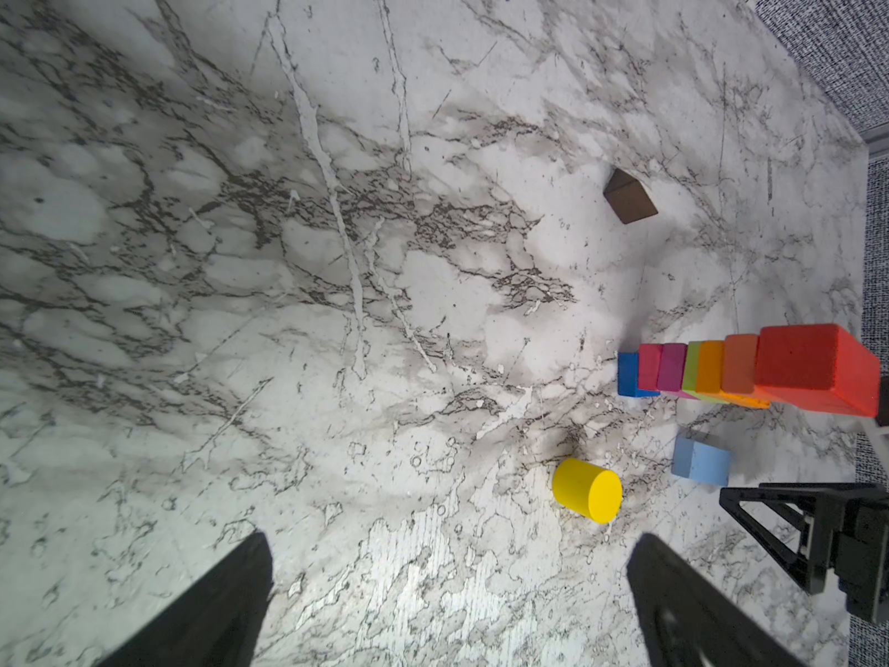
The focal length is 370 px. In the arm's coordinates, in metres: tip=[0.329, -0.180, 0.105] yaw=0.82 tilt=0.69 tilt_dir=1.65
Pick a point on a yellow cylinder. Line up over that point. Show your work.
Yellow cylinder: pixel (588, 489)
Spot straight below the gripper: (345, 459)
Offset right in the image ≈ 0.135 m
Offset up in the image ≈ -0.027 m
Image right, in the arm's axes = (cos(yaw), sin(yaw)) = (cos(0.82), sin(0.82)) = (0.682, 0.731)
Image up, in the arm's axes = (-sin(yaw), cos(yaw)) = (-0.731, 0.682)
Move = offset right × image right + offset up × image up = 0.135 × (0.682, 0.731) + (-0.027) × (-0.731, 0.682) = (0.112, 0.080) m
Goal = tip + move = (0.329, -0.180) + (0.112, 0.080) = (0.441, -0.100) m
Length of the move = √(0.112² + 0.080²) = 0.138 m
Already lined up (within 0.02 m)? 0.138 ≥ 0.02, so no
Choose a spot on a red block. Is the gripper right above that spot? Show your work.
Red block: pixel (647, 351)
Spot straight below the gripper: (345, 459)
Offset right in the image ≈ 0.200 m
Offset up in the image ≈ 0.050 m
Image right, in the arm's axes = (cos(yaw), sin(yaw)) = (cos(0.82), sin(0.82)) = (0.682, 0.731)
Image up, in the arm's axes = (-sin(yaw), cos(yaw)) = (-0.731, 0.682)
Move = offset right × image right + offset up × image up = 0.200 × (0.682, 0.731) + 0.050 × (-0.731, 0.682) = (0.100, 0.180) m
Goal = tip + move = (0.329, -0.180) + (0.100, 0.180) = (0.429, 0.000) m
Length of the move = √(0.100² + 0.180²) = 0.206 m
Lined up (within 0.02 m)? 0.206 ≥ 0.02, so no
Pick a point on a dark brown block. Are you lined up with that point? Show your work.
Dark brown block: pixel (625, 193)
Spot straight below the gripper: (345, 459)
Offset right in the image ≈ 0.186 m
Offset up in the image ≈ 0.151 m
Image right, in the arm's axes = (cos(yaw), sin(yaw)) = (cos(0.82), sin(0.82)) = (0.682, 0.731)
Image up, in the arm's axes = (-sin(yaw), cos(yaw)) = (-0.731, 0.682)
Move = offset right × image right + offset up × image up = 0.186 × (0.682, 0.731) + 0.151 × (-0.731, 0.682) = (0.016, 0.239) m
Goal = tip + move = (0.329, -0.180) + (0.016, 0.239) = (0.345, 0.059) m
Length of the move = √(0.016² + 0.239²) = 0.240 m
Lined up (within 0.02 m)? 0.240 ≥ 0.02, so no
